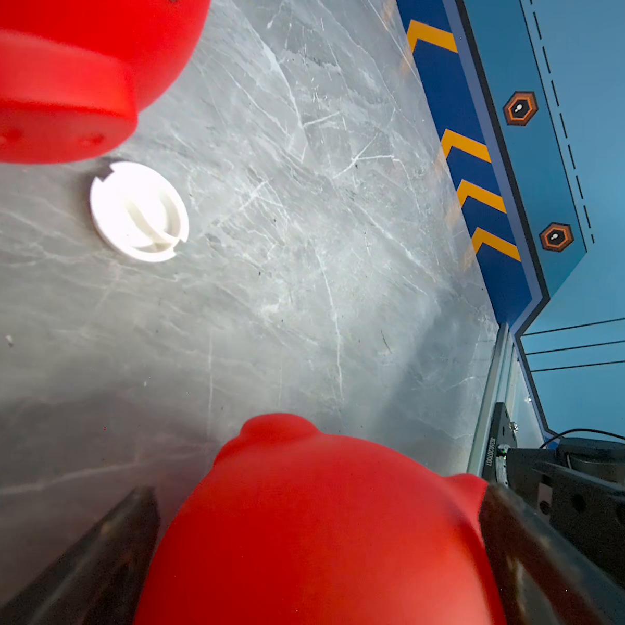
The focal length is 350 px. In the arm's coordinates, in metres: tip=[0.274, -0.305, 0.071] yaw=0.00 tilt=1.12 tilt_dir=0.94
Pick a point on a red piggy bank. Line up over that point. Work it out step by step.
Red piggy bank: pixel (316, 530)
Where the gripper would land: (321, 505)
Gap right in the image ≈ -0.018 m
Gap up in the image ≈ -0.001 m
Image right, in the arm's axes = (cos(yaw), sin(yaw)) = (cos(0.00), sin(0.00)) = (1.000, 0.000)
Image up, in the arm's axes = (-sin(yaw), cos(yaw)) = (0.000, 1.000)
Move = gap right × image right + gap up × image up = -0.018 × (1.000, 0.000) + (-0.001) × (0.000, 1.000) = (-0.018, -0.001) m
Target = tip + move = (0.274, -0.305) + (-0.018, -0.001) = (0.256, -0.306) m
Length of the move = √((-0.018)² + (-0.001)²) = 0.018 m
Lined up to begin with (within 0.02 m)? 0.018 < 0.02, so yes
